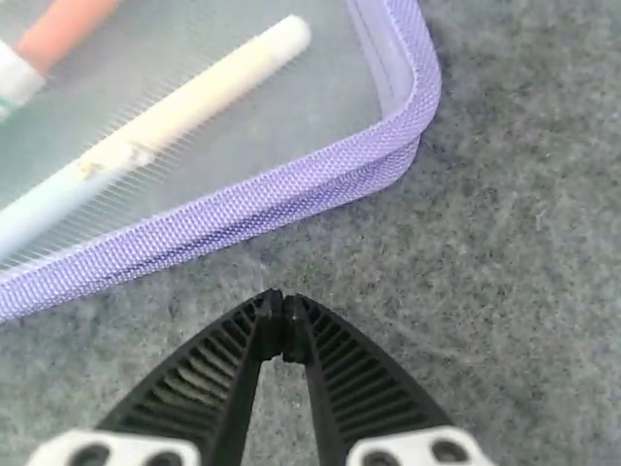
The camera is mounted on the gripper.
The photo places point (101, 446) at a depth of 0.069 meters.
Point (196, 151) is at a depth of 0.166 meters.
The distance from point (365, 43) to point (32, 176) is 0.135 meters.
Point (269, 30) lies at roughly 0.163 meters from the camera.
